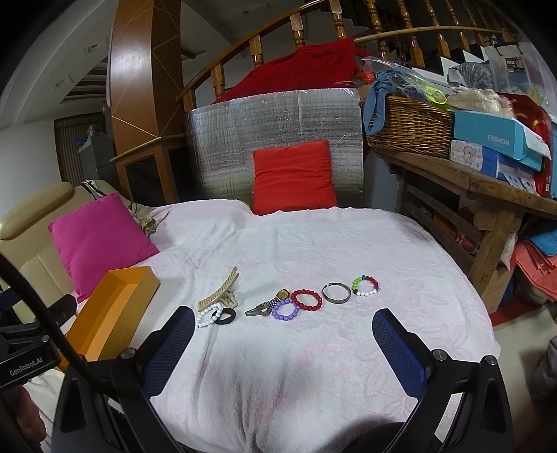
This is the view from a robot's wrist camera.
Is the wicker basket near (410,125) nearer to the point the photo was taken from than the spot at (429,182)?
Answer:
Yes
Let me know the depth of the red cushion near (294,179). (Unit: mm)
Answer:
1005 millimetres
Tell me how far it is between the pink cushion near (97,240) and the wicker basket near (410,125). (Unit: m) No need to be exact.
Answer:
1.21 metres
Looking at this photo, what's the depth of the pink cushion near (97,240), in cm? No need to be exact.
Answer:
56 centimetres
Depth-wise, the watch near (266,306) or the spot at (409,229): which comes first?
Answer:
The watch near (266,306)
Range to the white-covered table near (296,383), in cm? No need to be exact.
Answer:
28 centimetres
